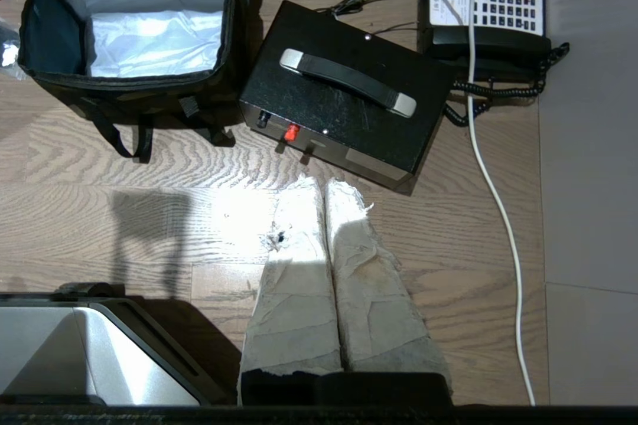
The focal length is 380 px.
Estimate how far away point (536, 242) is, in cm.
65.4
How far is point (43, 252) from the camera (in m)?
0.675
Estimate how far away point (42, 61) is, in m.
0.572
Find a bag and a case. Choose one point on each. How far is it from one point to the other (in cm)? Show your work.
Bag: at (145, 94), depth ≈ 55.0 cm
Case: at (346, 111), depth ≈ 53.7 cm
Difference in the image plane ≈ 29.1 cm
Depth difference = 55.0 - 53.7 = 1.3 cm
Straight-line distance = sqrt(difference in the image plane^2 + depth difference^2) = sqrt(29.1^2 + 1.3^2) = 29.1 cm
